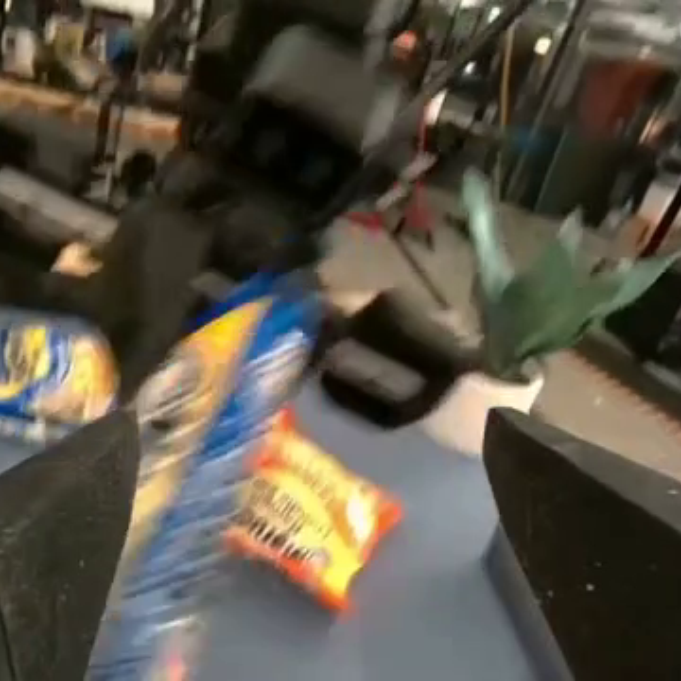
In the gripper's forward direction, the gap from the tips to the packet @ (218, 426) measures 0.5 inches.
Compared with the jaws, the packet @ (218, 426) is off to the left.
